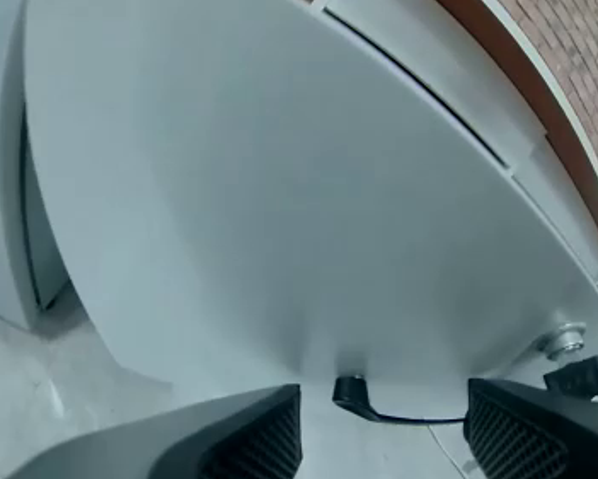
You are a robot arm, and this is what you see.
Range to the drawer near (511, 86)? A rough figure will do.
I'd say 21 centimetres.
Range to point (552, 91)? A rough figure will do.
I'd say 16 centimetres.
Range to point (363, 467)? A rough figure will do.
I'd say 44 centimetres.
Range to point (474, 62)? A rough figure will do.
I'd say 21 centimetres.
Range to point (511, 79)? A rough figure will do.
I'd say 21 centimetres.
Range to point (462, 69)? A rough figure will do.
I'd say 22 centimetres.
